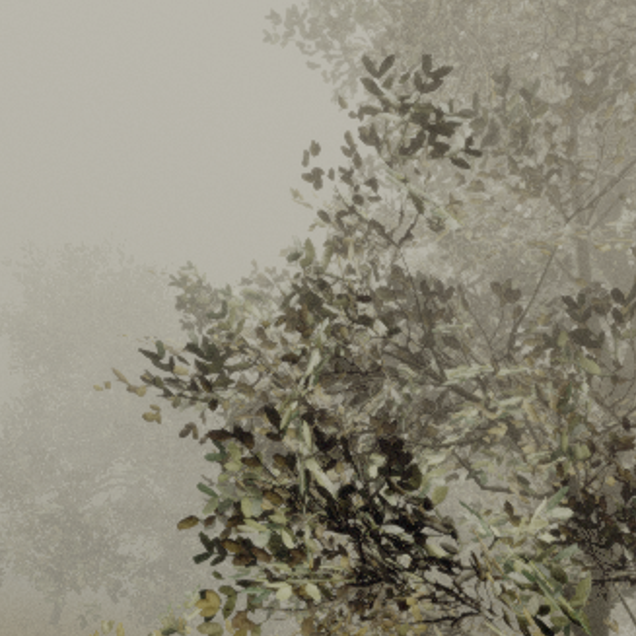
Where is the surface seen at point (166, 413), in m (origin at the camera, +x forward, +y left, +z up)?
(25.50, 6.29, -4.12)

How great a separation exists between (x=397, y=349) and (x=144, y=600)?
24316mm

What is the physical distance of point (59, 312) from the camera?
2668 cm

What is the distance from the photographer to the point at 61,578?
22.7 m

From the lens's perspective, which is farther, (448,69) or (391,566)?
(448,69)

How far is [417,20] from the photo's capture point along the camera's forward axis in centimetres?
708

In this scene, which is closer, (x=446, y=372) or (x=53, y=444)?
(x=446, y=372)

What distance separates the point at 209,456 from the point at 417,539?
1.24 m

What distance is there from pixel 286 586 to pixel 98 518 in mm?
22861

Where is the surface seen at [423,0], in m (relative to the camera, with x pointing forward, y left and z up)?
(7.08, -1.12, 3.31)

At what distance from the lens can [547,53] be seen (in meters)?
7.22

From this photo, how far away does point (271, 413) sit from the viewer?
327cm

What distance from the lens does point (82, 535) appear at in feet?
72.5

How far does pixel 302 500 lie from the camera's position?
3.77 metres

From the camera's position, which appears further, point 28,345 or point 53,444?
point 53,444

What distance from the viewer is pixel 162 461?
81.8 ft

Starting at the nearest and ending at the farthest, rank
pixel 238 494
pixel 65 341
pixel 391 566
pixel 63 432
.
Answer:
1. pixel 391 566
2. pixel 238 494
3. pixel 65 341
4. pixel 63 432

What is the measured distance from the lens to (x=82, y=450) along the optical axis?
2858cm

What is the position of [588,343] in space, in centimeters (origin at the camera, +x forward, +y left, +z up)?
(483, -210, -23)

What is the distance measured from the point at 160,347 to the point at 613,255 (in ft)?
23.1

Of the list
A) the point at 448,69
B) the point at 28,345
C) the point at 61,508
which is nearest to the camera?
the point at 448,69

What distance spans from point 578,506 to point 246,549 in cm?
210
